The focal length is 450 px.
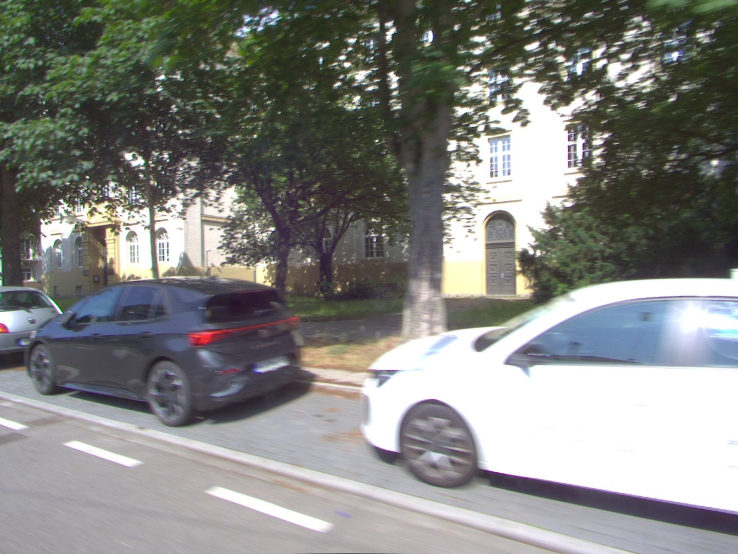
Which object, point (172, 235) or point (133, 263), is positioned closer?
point (172, 235)

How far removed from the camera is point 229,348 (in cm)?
472

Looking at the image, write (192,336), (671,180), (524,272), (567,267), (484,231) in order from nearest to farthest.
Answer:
(192,336)
(671,180)
(567,267)
(524,272)
(484,231)

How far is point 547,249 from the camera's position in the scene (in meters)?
19.3

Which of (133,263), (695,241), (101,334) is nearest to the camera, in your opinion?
(101,334)

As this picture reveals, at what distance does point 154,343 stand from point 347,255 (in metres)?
25.6

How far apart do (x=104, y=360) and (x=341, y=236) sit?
2155 centimetres

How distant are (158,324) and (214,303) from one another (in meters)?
0.68

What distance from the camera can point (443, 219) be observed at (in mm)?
7443

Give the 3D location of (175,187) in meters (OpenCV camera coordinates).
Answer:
(-5.82, -2.59, 13.39)

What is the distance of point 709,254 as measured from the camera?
1630cm

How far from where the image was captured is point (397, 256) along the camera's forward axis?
28.5 meters

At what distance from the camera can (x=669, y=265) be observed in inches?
638

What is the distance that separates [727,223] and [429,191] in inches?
415

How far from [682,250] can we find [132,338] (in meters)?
16.8

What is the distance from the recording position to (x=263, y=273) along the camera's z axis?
1332 inches

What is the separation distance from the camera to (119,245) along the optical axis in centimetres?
3168

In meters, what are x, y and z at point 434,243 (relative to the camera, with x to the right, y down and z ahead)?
(1.07, -0.53, 7.51)

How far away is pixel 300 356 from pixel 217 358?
1.19 meters

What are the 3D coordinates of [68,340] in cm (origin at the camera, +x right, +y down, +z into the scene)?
(-387, 78, 565)

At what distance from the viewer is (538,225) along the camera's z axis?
965 inches

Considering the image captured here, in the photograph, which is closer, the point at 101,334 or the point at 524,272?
the point at 101,334

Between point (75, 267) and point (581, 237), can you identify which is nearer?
point (581, 237)
